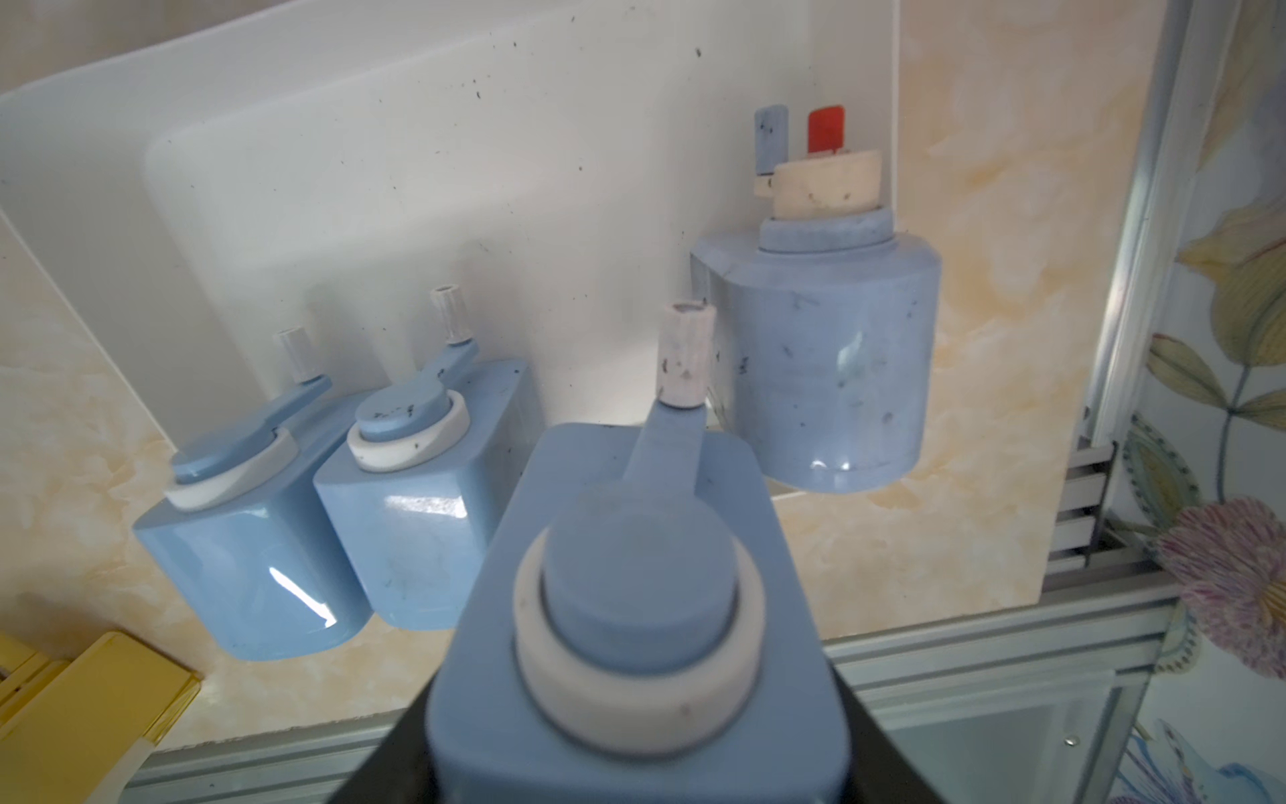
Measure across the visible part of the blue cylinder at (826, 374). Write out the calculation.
Physical span ≈ 6.6 cm
Edge pixels: (812, 220), (837, 492)
Span in pixels = √((837 - 812)² + (492 - 220)²) = 273 px
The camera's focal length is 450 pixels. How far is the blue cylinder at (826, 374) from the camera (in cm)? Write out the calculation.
Distance from the camera = focal length · physical span / span in pixels = 450 · 6.6 / 273 = 10.9 cm
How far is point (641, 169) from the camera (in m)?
0.172
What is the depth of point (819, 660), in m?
0.068
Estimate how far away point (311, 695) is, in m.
0.291
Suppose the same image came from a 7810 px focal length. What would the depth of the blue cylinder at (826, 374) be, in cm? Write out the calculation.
Distance from the camera = focal length · physical span / span in pixels = 7810 · 6.6 / 273 = 188.8 cm
